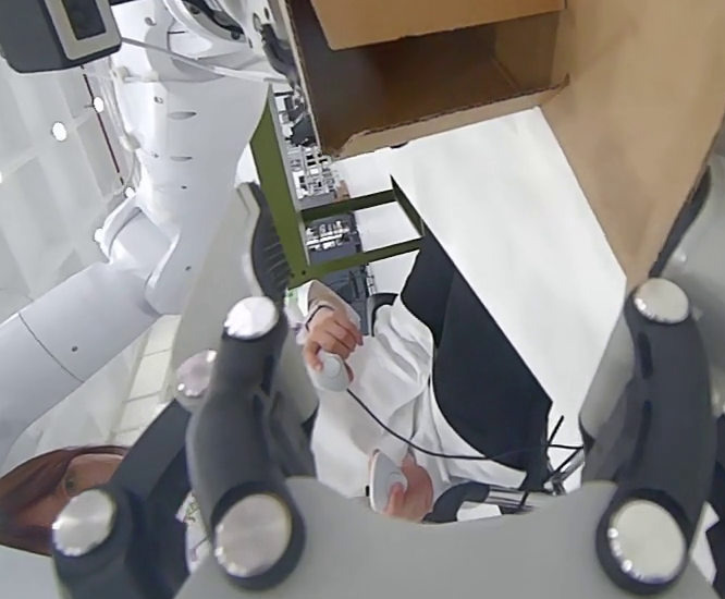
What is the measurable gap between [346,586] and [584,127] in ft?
0.39

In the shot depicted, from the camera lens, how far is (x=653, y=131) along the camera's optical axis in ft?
0.31

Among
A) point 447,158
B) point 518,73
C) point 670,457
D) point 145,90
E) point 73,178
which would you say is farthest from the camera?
point 73,178

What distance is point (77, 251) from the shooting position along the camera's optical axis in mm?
6733

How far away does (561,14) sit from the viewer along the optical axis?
5.00 inches

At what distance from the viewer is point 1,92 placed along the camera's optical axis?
18.855 feet

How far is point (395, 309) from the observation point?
3.083ft

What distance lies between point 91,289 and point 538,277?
44.7cm

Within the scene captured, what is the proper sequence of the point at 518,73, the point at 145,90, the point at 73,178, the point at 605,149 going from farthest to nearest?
the point at 73,178 → the point at 145,90 → the point at 518,73 → the point at 605,149

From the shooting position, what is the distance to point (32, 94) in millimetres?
6157

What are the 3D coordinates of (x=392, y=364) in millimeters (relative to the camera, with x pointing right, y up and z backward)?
(48, -102, -896)

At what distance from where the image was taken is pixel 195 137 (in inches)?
16.33

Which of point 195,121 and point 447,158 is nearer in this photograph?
point 447,158

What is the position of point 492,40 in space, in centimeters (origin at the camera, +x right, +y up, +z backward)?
(4.2, 8.8, -16.1)

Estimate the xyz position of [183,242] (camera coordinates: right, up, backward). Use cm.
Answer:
(-16.3, 5.5, -51.0)

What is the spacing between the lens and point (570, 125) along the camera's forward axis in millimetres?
137

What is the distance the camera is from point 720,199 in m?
0.08

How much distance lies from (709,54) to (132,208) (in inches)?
20.75

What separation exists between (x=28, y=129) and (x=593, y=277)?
23.911 ft

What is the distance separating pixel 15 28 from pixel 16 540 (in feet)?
2.41

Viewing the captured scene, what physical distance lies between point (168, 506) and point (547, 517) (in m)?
0.06

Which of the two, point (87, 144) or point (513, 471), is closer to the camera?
point (513, 471)

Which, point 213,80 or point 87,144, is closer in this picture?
point 213,80
